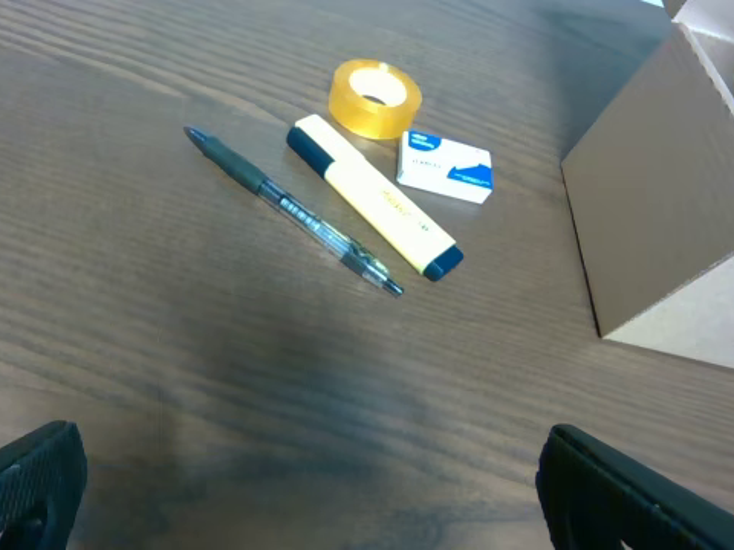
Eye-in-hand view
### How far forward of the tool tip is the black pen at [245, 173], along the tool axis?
About 181 mm.

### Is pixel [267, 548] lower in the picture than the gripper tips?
Yes.

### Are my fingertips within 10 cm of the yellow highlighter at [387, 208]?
no

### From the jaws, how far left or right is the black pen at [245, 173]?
Probably 32 mm left.

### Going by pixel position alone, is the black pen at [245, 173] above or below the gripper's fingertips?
In the photo, the black pen at [245, 173] is above the gripper's fingertips.

